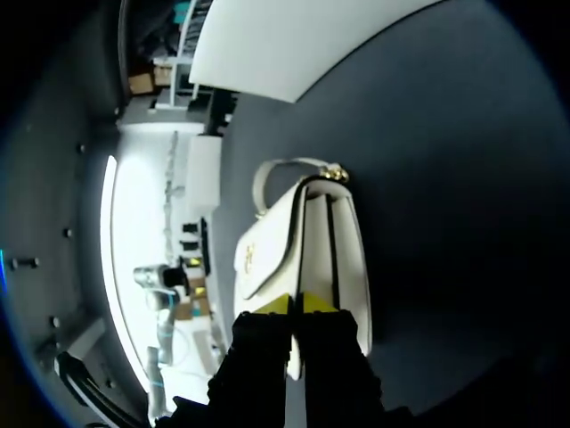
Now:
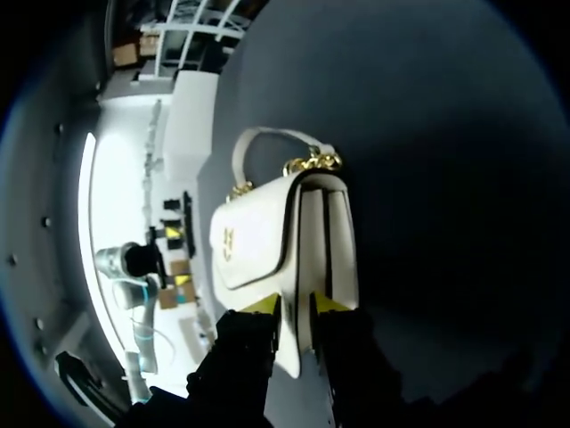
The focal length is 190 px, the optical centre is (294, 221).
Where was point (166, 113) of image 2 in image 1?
[184, 146]
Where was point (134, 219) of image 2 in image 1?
[154, 240]
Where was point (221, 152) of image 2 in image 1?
[225, 208]
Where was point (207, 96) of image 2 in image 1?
[215, 157]
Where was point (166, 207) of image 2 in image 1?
[184, 230]
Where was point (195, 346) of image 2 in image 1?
[207, 356]
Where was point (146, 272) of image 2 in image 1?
[174, 284]
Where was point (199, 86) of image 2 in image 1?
[208, 149]
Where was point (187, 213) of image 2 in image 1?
[204, 237]
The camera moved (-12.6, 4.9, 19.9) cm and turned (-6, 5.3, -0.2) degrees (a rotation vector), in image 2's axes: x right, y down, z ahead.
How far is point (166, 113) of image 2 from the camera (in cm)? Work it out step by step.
Same point in image 1: (184, 146)
Lens distortion: too large to triangulate
Depth by eye ≈ 200.5 cm
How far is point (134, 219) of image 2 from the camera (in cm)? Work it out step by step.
Same point in image 1: (154, 240)
Lens distortion: too large to triangulate
Depth by eye ≈ 197.4 cm
